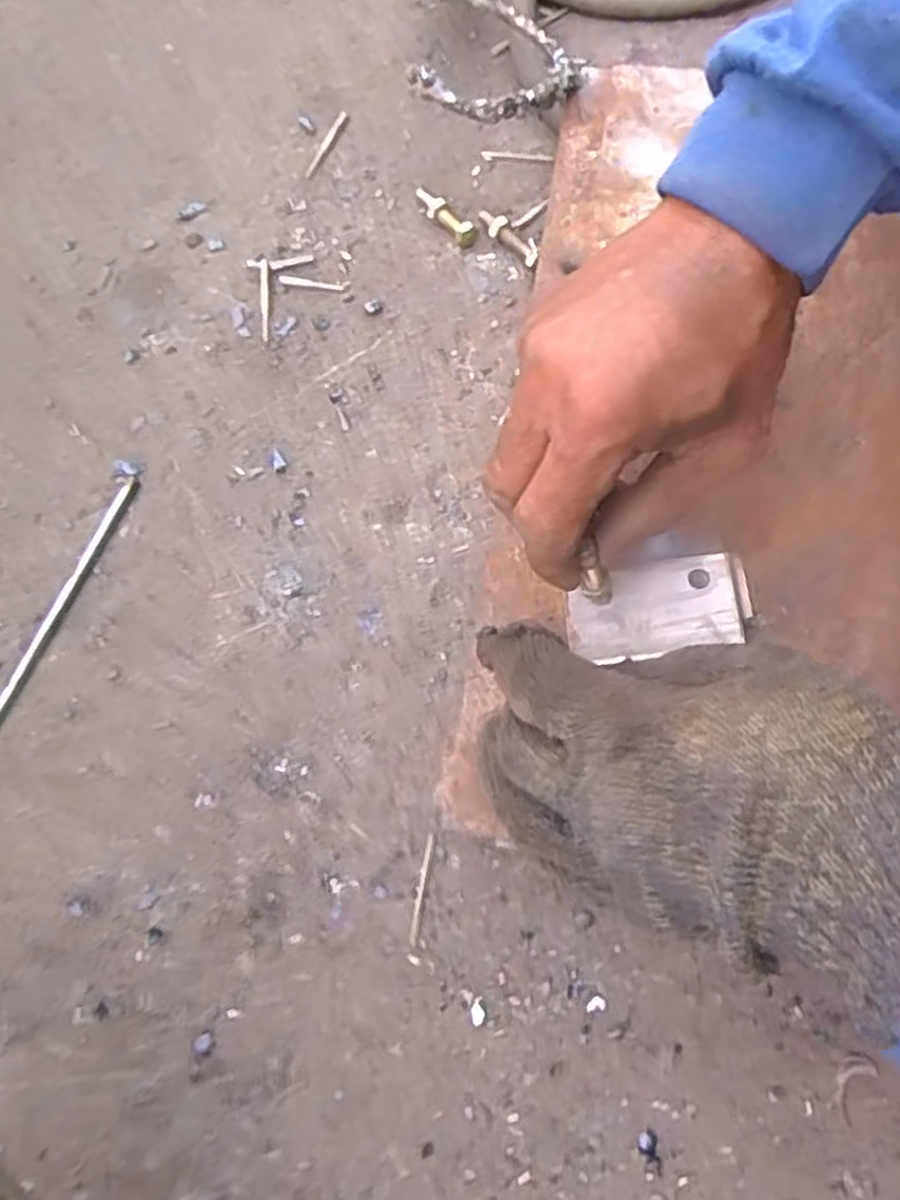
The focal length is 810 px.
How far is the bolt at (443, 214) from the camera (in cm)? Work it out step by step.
Edges: (415, 189), (475, 243)
Physical size ~ 4.3 cm
Size in pixels = sqrt((475 - 415)**2 + (243 - 189)**2) = 81 px
Depth = focal length * physical size / size in pixels = 810 * 4.3 / 81 = 43.0 cm
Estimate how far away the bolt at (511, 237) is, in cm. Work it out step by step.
Edges: (478, 213), (537, 259)
Physical size ~ 3.9 cm
Size in pixels = sqrt((537 - 478)**2 + (259 - 213)**2) = 75 px
Depth = focal length * physical size / size in pixels = 810 * 3.9 / 75 = 42.1 cm
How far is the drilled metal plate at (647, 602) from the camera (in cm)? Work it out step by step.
Edges: (566, 626), (748, 595)
Physical size ~ 7.2 cm
Size in pixels = sqrt((748 - 566)**2 + (626 - 595)**2) = 185 px
Depth = focal length * physical size / size in pixels = 810 * 7.2 / 185 = 31.5 cm
